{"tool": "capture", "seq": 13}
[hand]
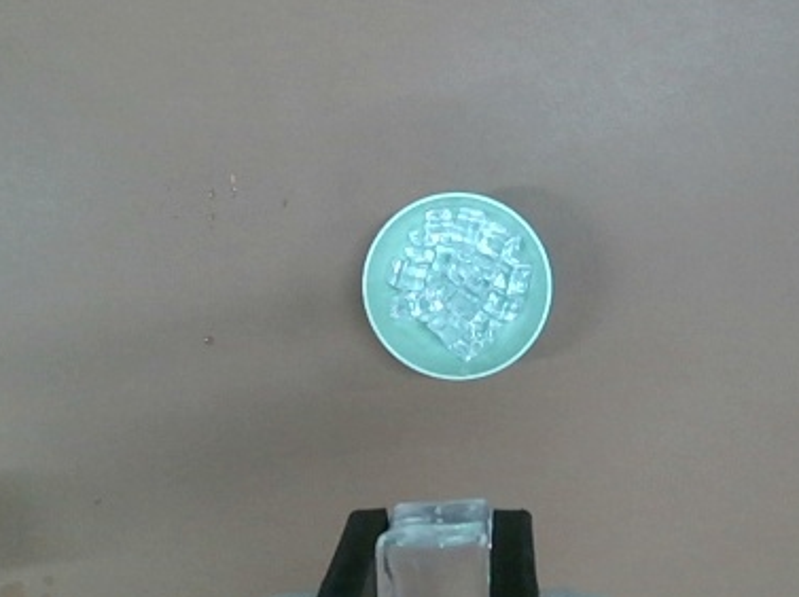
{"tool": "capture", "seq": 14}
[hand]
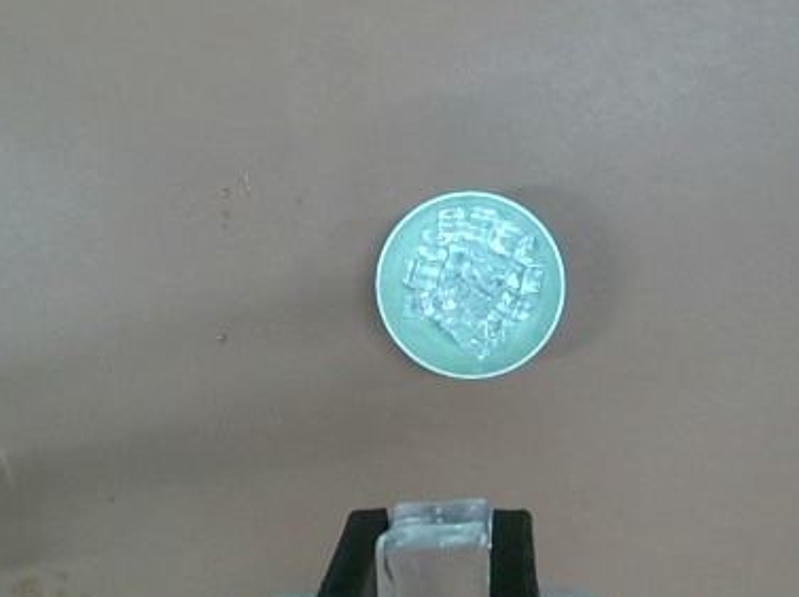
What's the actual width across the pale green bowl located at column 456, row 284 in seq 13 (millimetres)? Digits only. 136
